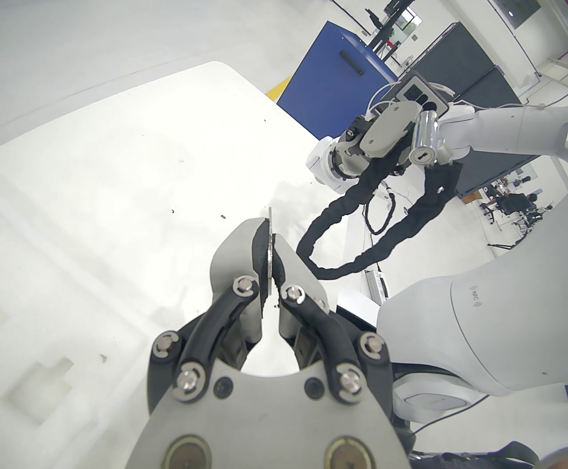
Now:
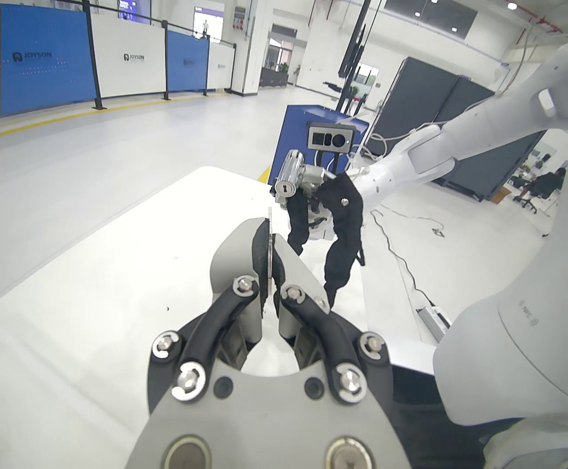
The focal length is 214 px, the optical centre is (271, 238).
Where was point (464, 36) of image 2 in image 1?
[516, 26]
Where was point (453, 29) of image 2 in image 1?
[510, 13]
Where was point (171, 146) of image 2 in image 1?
[167, 21]
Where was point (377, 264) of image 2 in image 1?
[347, 224]
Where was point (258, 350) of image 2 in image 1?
hidden
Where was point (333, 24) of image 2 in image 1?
out of view
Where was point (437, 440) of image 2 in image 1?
hidden
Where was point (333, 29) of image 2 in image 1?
out of view
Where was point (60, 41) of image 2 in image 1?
out of view
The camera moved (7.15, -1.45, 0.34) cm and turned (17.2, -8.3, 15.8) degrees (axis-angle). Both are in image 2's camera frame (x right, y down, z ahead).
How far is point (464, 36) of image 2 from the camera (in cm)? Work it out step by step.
Same point in image 1: (516, 26)
Lens distortion: too large to triangulate
Estimated depth ≈ 416.6 cm
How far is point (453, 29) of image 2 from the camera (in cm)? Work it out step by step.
Same point in image 1: (510, 13)
Lens distortion: too large to triangulate
Estimated depth ≈ 417.4 cm
